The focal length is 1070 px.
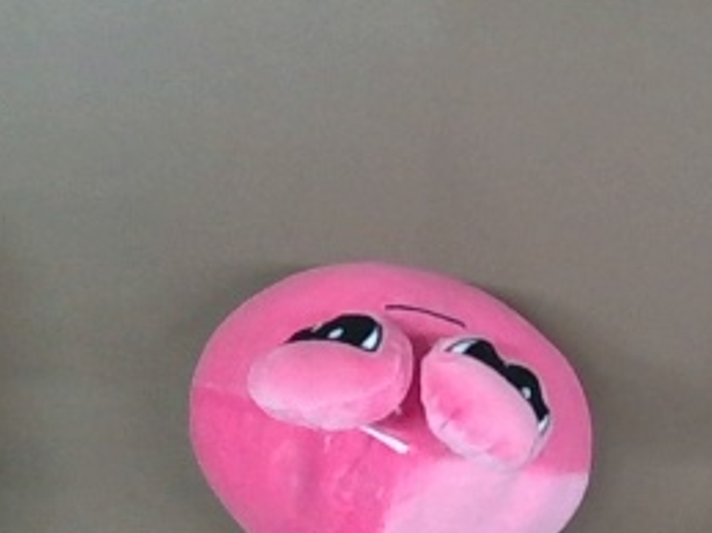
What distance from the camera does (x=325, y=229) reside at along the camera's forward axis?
1.840ft

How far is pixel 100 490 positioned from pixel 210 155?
19.3cm

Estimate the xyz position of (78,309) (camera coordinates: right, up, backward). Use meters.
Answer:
(-0.142, -0.024, -0.584)

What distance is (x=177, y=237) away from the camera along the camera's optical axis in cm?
57.1

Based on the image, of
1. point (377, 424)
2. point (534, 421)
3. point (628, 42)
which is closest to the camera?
point (534, 421)

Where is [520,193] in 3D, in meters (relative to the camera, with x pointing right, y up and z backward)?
(0.085, 0.037, -0.545)

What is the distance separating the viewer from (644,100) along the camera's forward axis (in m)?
0.530

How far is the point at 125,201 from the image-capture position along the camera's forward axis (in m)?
0.572

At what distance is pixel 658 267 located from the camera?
0.540 metres

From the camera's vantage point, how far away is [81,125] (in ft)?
1.868

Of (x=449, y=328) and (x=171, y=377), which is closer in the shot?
(x=449, y=328)

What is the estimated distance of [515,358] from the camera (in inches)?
17.58

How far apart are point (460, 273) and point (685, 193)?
0.123 metres

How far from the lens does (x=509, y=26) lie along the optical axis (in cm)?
53.3

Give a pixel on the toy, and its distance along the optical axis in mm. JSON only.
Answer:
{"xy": [394, 465], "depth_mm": 424}

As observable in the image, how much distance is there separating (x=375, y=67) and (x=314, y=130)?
0.144ft

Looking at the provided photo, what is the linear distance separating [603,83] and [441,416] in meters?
0.223

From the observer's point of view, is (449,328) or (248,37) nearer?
(449,328)
